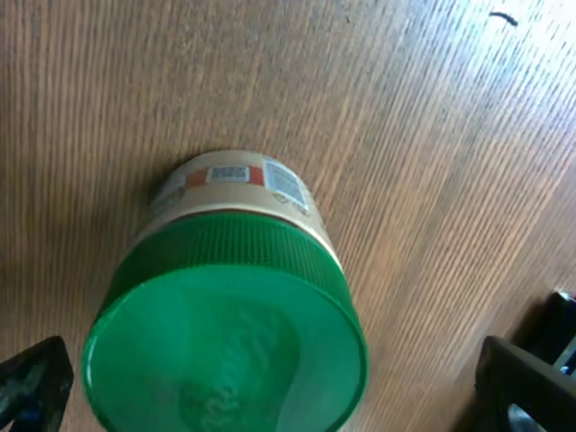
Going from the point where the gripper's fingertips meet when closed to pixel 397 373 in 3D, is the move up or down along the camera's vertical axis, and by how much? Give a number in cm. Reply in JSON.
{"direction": "down", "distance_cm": 5.1}

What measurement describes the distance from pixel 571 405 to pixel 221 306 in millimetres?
63

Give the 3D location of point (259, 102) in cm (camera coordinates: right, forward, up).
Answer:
(-1.1, 14.3, 4.2)

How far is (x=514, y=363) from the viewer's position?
78 mm

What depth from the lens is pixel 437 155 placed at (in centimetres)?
15.9

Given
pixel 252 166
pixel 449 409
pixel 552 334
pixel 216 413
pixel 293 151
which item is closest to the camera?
pixel 216 413

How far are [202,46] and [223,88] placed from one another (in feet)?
0.051

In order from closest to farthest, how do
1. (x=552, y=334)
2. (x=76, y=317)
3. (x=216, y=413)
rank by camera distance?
(x=216, y=413), (x=76, y=317), (x=552, y=334)

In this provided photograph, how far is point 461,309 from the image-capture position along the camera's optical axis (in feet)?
0.644

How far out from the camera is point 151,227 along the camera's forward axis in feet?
0.326

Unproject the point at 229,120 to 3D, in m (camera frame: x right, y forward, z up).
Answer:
(-0.022, 0.145, 0.036)

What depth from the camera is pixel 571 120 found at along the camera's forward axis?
15.9 cm

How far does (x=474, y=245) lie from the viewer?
18.1cm

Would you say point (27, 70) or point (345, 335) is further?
point (27, 70)

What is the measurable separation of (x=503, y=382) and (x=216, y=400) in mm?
62

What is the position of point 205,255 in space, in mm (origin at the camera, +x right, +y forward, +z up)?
(-17, 80, -8)

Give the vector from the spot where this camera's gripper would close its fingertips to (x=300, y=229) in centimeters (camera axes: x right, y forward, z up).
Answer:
(0.6, 0.3, 3.1)

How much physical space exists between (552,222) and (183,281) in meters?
0.175

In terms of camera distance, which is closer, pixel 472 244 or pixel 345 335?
pixel 345 335

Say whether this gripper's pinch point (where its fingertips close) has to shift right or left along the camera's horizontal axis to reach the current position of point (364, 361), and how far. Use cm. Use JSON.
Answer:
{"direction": "right", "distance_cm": 2.0}

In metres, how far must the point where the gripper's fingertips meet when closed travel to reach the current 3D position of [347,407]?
0.021

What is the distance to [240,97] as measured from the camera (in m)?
0.142

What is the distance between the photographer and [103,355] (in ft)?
0.270

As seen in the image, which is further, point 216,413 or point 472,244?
point 472,244

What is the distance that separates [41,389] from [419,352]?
180 millimetres

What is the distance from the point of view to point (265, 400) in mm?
92

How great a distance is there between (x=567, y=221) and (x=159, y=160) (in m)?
0.182
